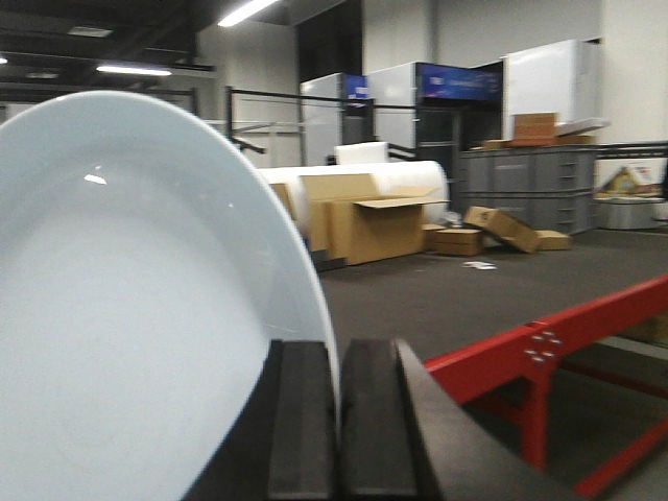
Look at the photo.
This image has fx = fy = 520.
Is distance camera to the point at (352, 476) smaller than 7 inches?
Yes
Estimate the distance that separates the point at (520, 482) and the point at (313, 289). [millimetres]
Estimated: 84 millimetres.
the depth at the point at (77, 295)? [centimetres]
That's 18.8 centimetres.
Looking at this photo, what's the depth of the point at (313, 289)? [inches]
Looks like 5.7 inches.
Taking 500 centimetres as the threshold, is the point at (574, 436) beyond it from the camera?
No
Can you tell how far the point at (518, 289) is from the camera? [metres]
Looks like 1.421 metres.
